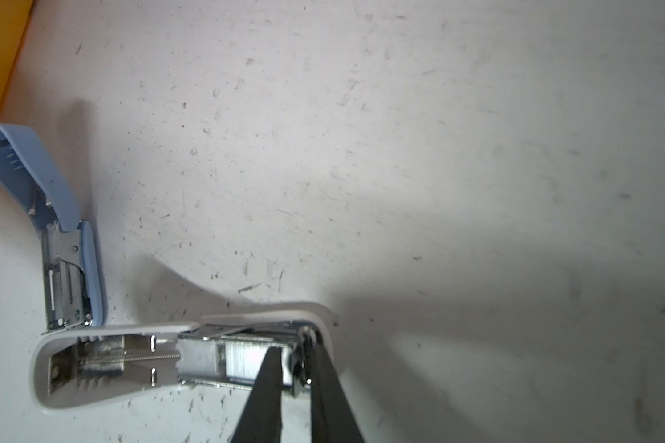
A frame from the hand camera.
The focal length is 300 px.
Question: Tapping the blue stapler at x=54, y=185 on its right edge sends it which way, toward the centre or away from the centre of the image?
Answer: Away from the centre

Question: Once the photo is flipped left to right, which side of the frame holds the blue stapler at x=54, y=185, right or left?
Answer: Right

